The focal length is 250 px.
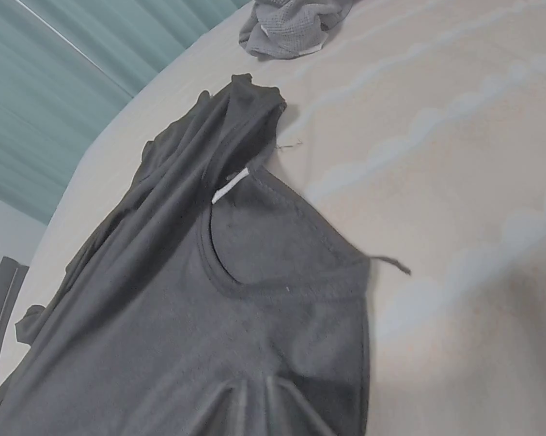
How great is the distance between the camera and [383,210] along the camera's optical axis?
11.5 cm

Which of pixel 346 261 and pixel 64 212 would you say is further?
pixel 64 212

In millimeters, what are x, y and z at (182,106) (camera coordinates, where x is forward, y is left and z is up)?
(393, 147, 191)

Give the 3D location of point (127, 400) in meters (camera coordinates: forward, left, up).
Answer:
(0.134, 0.105, -0.131)

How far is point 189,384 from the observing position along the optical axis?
4.81 inches

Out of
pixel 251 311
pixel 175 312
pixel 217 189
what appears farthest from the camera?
pixel 217 189

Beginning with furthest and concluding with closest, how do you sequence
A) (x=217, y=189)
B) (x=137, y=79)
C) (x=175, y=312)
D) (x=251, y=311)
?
(x=137, y=79), (x=217, y=189), (x=175, y=312), (x=251, y=311)

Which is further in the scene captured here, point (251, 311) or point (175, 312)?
point (175, 312)

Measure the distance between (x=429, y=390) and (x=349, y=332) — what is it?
4.2cm

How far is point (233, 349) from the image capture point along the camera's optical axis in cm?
12.3

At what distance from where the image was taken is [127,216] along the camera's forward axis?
0.26 metres

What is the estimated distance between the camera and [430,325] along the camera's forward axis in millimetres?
79

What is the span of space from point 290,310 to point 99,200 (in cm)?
43.4

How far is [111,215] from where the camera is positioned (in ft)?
0.88

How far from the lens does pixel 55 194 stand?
169.8 centimetres

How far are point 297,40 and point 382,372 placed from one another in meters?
0.29

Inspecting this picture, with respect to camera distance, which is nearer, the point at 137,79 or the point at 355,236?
the point at 355,236

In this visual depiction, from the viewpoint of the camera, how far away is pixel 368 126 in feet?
0.49

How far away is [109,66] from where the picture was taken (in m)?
1.18

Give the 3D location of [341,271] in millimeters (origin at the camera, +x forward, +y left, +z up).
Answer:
(114, -33, -25)

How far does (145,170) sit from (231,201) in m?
0.17

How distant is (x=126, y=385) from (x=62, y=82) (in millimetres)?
1825

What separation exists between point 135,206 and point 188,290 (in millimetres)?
143
